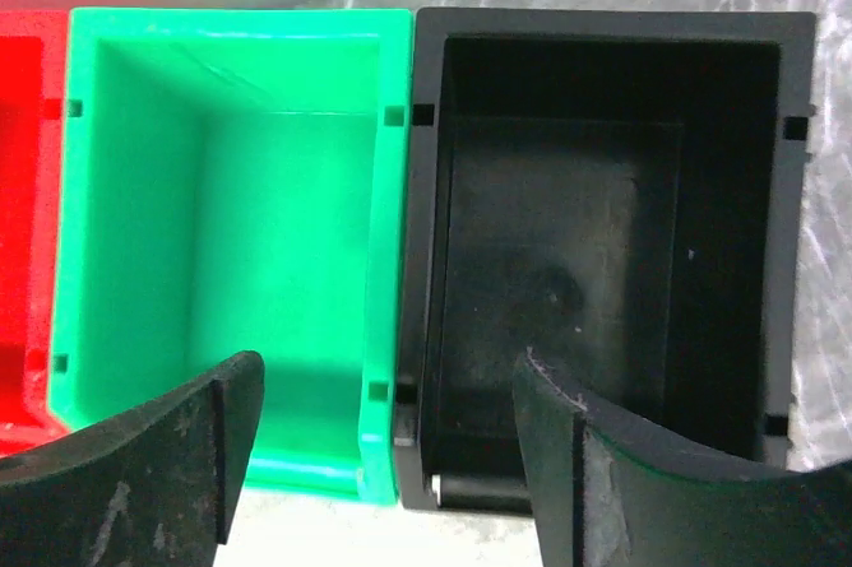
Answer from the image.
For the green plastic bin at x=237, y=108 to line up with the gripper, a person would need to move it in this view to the right.
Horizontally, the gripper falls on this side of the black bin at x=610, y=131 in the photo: left
